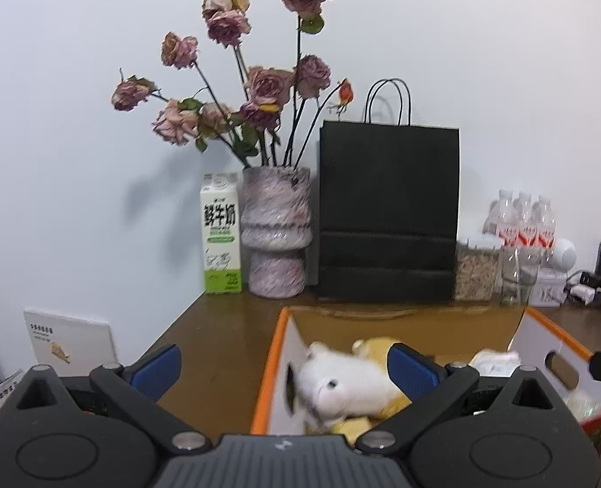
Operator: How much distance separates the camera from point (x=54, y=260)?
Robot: 76.4 cm.
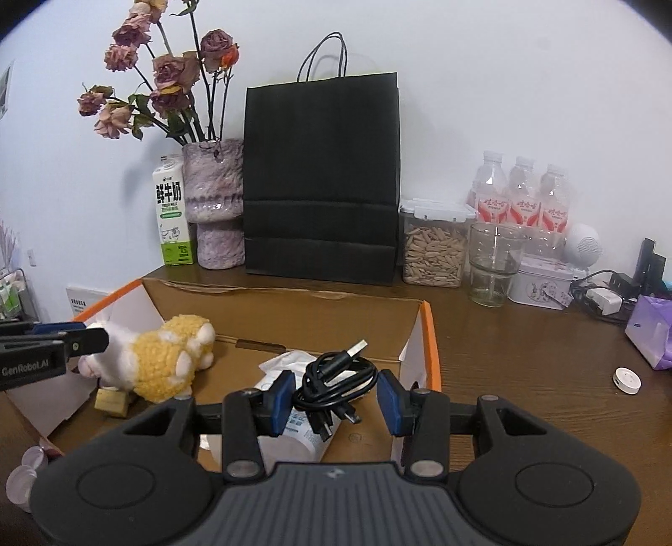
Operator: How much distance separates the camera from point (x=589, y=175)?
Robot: 41.1 cm.
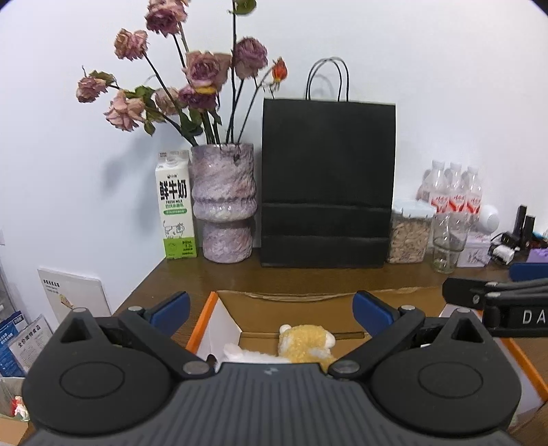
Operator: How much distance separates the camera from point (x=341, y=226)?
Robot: 48.3 cm.
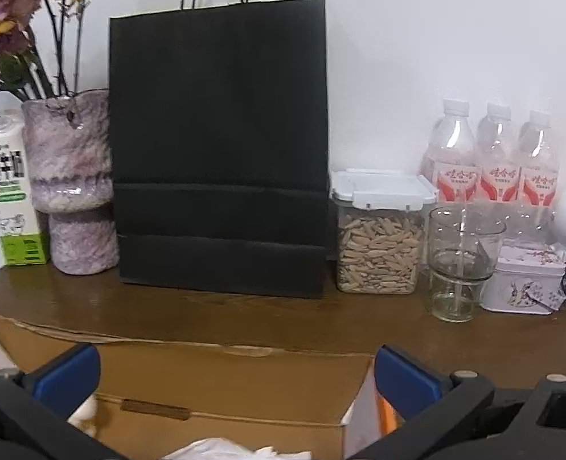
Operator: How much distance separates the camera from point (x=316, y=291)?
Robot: 48.1 cm.
